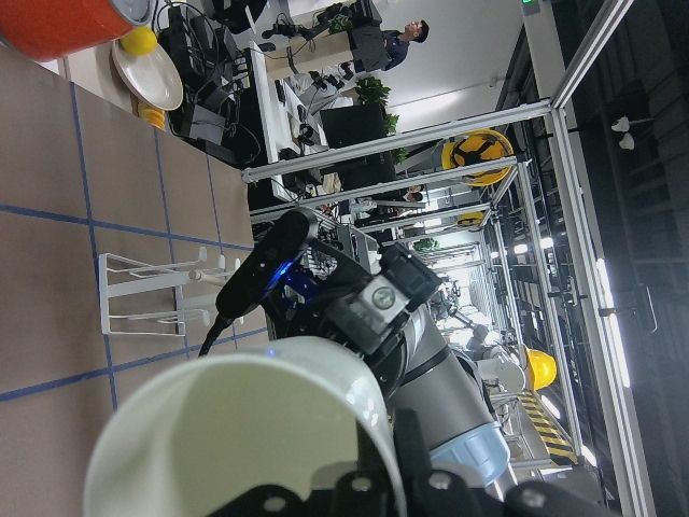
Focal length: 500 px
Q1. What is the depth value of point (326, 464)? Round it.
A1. approximately 21 cm

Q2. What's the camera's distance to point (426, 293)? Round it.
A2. approximately 29 cm

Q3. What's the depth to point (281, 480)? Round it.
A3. approximately 20 cm

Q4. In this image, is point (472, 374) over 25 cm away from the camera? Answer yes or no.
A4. yes

